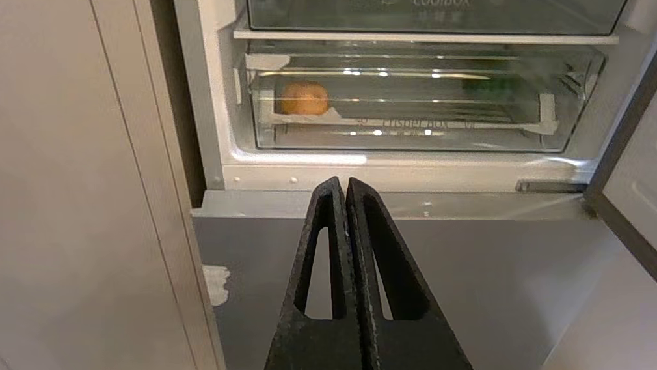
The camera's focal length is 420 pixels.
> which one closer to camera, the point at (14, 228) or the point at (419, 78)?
The point at (419, 78).
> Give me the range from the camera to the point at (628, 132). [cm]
51.9 cm.
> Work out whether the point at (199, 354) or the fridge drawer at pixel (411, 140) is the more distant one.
The point at (199, 354).
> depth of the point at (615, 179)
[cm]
54.3 cm.
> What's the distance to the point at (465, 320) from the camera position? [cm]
71.7 cm.
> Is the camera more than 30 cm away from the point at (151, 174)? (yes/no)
Yes.
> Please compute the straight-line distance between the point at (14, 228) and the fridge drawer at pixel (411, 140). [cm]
68.3 cm.
